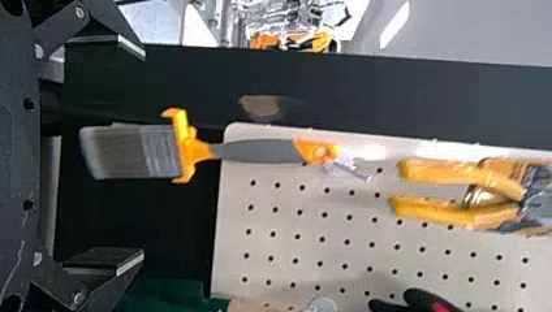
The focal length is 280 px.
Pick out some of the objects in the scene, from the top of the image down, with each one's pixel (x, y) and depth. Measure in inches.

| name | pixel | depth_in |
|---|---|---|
| orange and gray paintbrush | [134, 151] | 10.4 |
| yellow-handled pliers | [525, 207] | 9.0 |
| white pegboard | [287, 237] | 13.1 |

